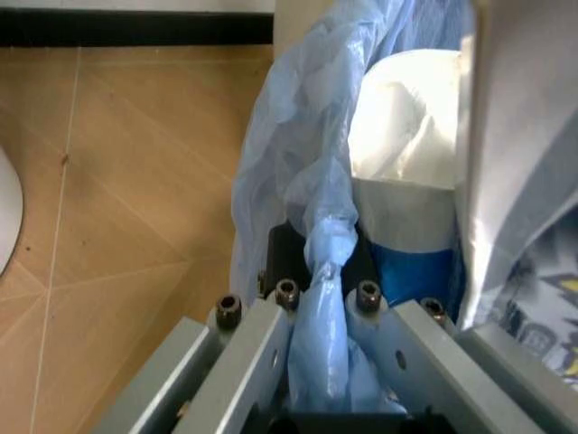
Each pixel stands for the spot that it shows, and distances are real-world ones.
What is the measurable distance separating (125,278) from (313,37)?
44.3 centimetres

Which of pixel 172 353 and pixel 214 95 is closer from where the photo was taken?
pixel 172 353

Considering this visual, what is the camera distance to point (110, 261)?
0.462 meters

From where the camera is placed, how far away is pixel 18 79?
578 mm

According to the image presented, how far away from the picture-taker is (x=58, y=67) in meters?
0.608

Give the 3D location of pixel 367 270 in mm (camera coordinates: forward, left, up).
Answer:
(106, -29, -14)

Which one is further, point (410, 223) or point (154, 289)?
point (154, 289)

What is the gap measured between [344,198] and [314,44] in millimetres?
53

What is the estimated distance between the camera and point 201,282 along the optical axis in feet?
1.559

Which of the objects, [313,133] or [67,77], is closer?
[313,133]

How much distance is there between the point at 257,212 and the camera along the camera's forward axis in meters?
0.146

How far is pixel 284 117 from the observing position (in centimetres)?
12.9

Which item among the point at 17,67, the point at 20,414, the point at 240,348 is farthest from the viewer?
the point at 17,67

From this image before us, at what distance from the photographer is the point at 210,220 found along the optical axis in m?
0.524

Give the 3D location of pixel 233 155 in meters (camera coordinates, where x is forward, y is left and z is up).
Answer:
(0.590, 0.107, 0.094)

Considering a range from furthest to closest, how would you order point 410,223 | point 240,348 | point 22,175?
point 22,175 > point 410,223 > point 240,348

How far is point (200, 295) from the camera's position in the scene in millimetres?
466

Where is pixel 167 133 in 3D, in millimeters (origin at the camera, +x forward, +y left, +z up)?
(587, 239, 128)

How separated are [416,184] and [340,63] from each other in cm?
4.4

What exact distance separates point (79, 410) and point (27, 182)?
0.311 metres

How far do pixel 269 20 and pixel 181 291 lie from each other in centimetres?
54.1

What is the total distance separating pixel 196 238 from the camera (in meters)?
0.505

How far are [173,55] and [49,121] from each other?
27.3cm
